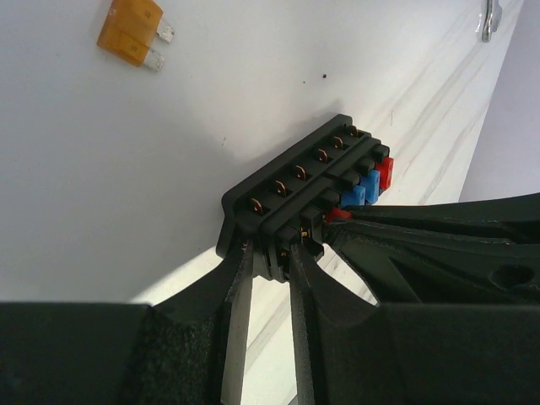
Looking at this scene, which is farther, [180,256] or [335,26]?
[335,26]

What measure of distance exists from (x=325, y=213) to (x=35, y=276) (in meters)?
0.112

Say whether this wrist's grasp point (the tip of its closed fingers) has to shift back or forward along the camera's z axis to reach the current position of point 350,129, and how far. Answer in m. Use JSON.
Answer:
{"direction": "forward", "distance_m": 0.035}

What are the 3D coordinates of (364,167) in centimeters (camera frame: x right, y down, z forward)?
(4.8, -1.9, 16.8)

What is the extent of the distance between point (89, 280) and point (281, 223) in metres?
0.073

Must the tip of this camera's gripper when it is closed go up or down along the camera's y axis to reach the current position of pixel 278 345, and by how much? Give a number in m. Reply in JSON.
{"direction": "down", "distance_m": 0.085}

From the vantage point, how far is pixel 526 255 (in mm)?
86

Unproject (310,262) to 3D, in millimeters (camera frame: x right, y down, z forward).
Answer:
(14, 20, 113)

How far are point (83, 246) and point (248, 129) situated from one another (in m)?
0.077

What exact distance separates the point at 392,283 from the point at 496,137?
516 millimetres

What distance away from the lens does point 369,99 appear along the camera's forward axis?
212 mm

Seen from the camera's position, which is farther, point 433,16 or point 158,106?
point 433,16

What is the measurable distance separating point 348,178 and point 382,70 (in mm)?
95

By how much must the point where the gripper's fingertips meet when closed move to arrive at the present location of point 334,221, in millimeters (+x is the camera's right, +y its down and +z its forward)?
(35, -10, 0)

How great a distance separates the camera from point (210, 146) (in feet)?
0.426

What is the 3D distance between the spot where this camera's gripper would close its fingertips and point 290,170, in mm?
40

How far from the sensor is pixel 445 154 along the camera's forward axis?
1.327 feet

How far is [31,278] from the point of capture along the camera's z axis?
97mm

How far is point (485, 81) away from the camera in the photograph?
0.425 m

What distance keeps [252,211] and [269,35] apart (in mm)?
72

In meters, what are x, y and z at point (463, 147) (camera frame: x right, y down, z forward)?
(0.274, -0.081, 0.465)

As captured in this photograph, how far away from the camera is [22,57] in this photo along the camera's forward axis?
0.078 m

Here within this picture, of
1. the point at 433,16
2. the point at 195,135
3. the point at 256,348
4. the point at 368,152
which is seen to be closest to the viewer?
the point at 195,135

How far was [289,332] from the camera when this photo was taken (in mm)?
247

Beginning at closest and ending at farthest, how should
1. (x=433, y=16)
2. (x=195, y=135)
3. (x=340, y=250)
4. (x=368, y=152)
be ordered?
(x=195, y=135), (x=340, y=250), (x=368, y=152), (x=433, y=16)

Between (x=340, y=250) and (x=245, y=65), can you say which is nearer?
(x=245, y=65)

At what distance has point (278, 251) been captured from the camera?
5.55 inches
